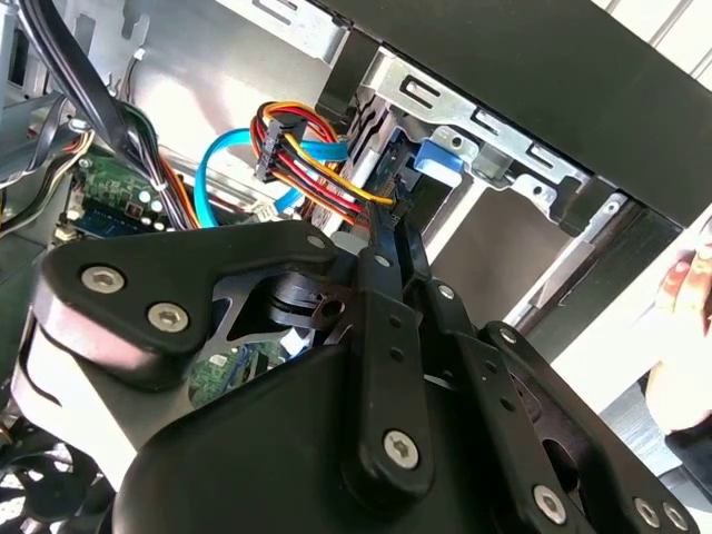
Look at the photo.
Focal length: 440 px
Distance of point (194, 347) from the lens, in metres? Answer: 0.070 m
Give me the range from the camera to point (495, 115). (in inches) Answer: 5.3 in
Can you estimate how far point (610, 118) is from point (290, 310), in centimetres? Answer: 11.0 cm
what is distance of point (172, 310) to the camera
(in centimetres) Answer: 7.3 cm
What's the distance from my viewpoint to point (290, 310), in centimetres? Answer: 11.2 cm
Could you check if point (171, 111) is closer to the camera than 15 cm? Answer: nope
